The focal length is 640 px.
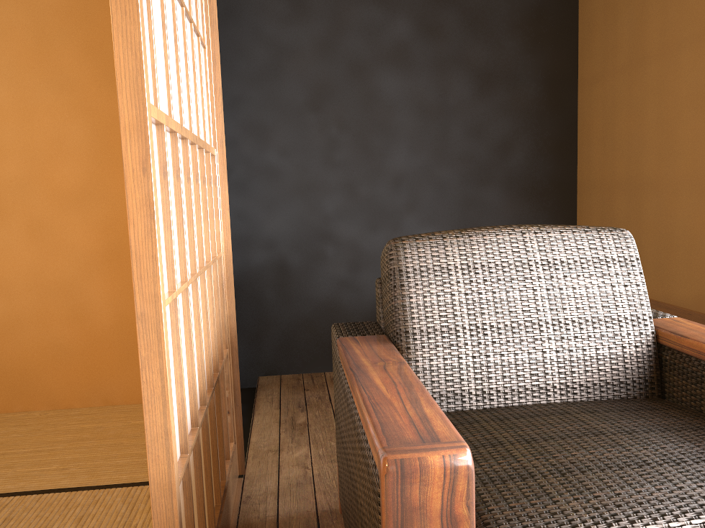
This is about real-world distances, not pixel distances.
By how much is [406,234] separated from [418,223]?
77 mm

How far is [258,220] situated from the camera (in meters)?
3.03

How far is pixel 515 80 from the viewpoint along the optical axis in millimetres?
3089

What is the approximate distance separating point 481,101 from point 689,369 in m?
1.98

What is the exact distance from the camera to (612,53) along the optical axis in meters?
2.79

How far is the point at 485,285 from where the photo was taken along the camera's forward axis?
1.46m

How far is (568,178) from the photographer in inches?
125

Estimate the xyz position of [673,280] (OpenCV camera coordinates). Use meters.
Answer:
(1.22, 0.06, 2.41)

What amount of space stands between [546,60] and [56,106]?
2212 millimetres

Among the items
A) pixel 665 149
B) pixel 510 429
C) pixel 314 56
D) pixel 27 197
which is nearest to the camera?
pixel 510 429

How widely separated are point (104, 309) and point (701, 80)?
245cm

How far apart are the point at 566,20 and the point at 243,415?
2.38 m

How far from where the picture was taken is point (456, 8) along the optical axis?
3.02m

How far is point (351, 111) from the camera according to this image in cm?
302

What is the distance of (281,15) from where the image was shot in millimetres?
2944

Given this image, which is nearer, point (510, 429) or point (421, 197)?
point (510, 429)

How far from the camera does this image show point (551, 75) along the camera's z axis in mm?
3104

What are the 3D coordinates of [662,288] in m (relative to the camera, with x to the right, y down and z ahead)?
(1.21, 0.09, 2.49)

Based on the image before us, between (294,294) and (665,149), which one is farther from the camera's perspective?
(294,294)

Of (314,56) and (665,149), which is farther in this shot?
(314,56)

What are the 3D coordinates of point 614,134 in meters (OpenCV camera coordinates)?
(1.15, -0.57, 2.80)

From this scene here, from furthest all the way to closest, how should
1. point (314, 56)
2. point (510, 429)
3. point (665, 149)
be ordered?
point (314, 56)
point (665, 149)
point (510, 429)

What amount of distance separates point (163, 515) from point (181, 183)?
0.59 metres
